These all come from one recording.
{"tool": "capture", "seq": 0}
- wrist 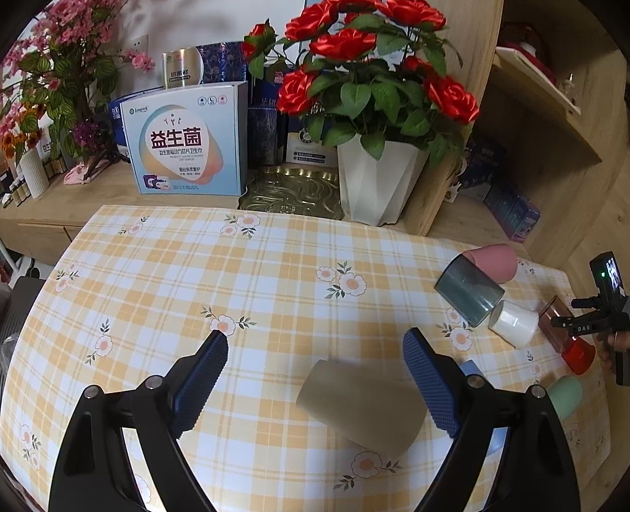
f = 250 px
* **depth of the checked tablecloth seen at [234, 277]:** 0.316 m
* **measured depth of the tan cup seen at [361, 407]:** 0.167 m
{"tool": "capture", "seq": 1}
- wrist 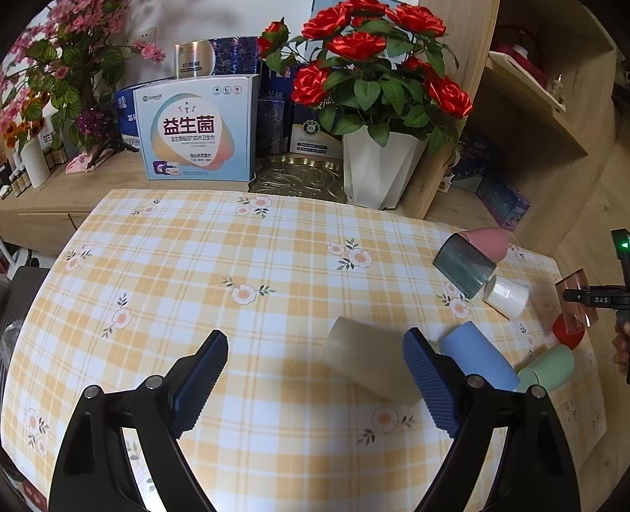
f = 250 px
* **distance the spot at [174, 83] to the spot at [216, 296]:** 0.424 m
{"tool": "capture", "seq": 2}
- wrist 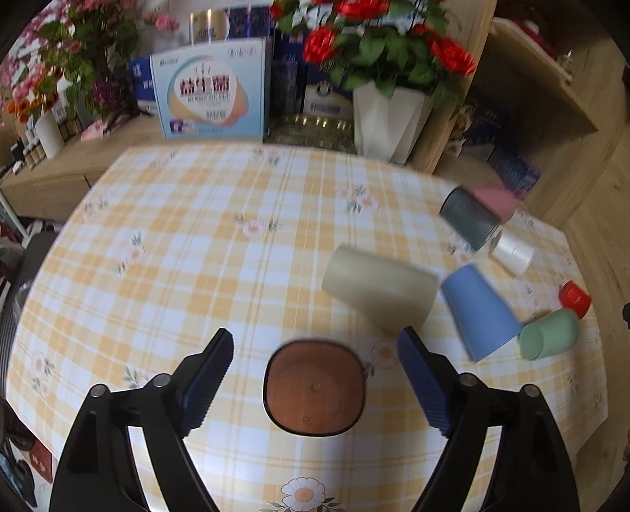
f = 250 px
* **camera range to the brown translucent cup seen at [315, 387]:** 0.129 m
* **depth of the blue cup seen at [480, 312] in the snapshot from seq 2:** 0.216 m
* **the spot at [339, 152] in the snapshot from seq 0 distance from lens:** 0.392 m
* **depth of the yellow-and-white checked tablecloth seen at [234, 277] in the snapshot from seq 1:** 0.308 m
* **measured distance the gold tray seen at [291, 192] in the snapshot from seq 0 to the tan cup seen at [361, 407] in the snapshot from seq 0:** 0.445 m
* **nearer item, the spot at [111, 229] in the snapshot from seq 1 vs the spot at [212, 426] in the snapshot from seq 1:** the spot at [212, 426] in the snapshot from seq 1
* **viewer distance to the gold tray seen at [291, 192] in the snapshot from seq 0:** 0.522 m
